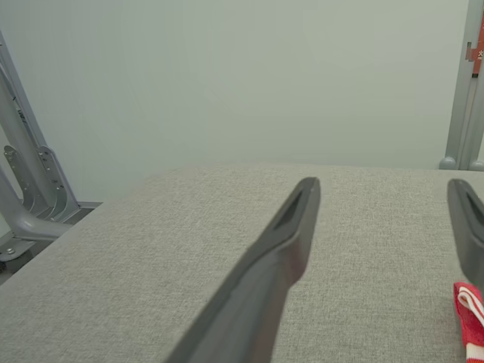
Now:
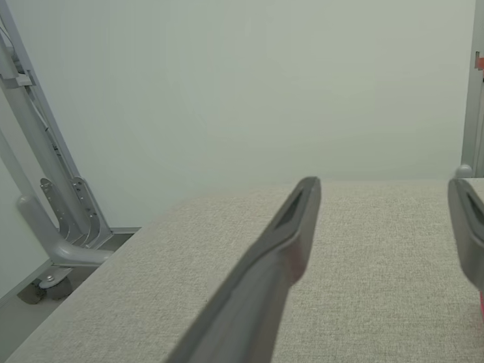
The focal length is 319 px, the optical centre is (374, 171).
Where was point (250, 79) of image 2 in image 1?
[232, 54]
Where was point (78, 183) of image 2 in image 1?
[45, 153]
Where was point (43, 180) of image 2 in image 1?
[7, 148]
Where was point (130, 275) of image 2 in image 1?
[85, 251]
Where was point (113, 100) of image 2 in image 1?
[84, 67]
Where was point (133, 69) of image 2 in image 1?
[107, 34]
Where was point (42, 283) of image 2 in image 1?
[1, 256]
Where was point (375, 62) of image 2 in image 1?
[364, 46]
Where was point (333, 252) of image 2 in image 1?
hidden
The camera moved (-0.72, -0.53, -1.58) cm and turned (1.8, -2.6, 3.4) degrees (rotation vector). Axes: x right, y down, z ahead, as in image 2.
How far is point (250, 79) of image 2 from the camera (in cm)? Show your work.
In image 1: (232, 54)
Lens distortion: small
Without the rotation = (232, 54) rotated by (-1.8, 2.6, -3.4) degrees = (244, 75)
Parallax in x = 244 - 250 = -6 px, too small to triangulate
Depth: about 69.1 cm
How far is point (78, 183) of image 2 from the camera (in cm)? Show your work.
In image 1: (45, 153)
Lens distortion: too large to triangulate
Depth: about 79.8 cm
